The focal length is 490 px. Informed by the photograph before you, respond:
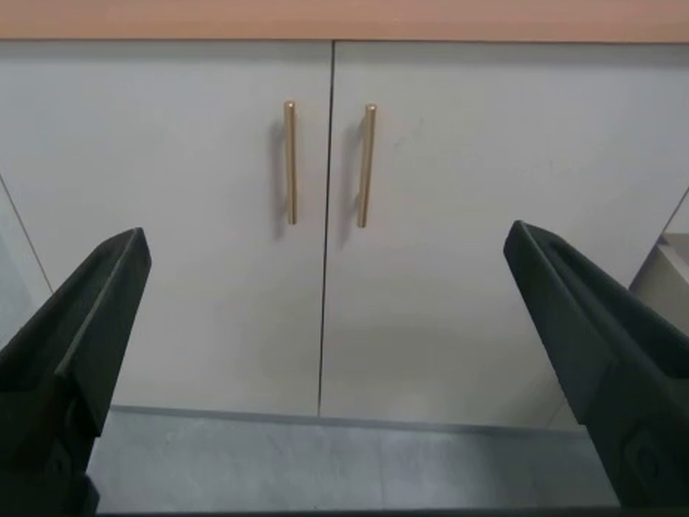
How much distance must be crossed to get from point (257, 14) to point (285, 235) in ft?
0.835

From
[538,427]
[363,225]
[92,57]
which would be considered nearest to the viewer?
[92,57]

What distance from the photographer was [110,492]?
825 millimetres

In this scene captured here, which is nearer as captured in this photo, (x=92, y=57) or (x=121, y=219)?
(x=92, y=57)

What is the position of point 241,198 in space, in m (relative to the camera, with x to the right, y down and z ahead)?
(-0.126, -0.071, 0.565)

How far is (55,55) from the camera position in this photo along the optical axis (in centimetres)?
45.3

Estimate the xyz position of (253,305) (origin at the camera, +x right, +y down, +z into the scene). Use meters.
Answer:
(-0.134, 0.069, 0.681)

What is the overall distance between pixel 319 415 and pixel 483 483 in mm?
330

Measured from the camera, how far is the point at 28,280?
64.7 cm

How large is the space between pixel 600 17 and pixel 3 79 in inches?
23.42

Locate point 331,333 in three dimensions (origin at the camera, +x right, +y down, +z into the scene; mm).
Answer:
(-22, 114, 722)

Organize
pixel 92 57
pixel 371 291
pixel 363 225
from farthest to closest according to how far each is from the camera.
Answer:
pixel 371 291 > pixel 363 225 > pixel 92 57

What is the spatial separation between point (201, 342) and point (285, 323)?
0.475 ft

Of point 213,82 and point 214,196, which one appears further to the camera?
point 214,196

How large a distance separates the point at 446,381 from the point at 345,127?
18.57 inches

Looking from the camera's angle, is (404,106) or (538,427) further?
(538,427)

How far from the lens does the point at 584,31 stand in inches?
17.90

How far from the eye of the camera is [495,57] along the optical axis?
0.468 m

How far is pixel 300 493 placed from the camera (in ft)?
2.830

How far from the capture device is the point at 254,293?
0.666m

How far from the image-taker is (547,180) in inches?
21.89

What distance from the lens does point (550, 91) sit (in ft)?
1.614

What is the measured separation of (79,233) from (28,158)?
4.50 inches
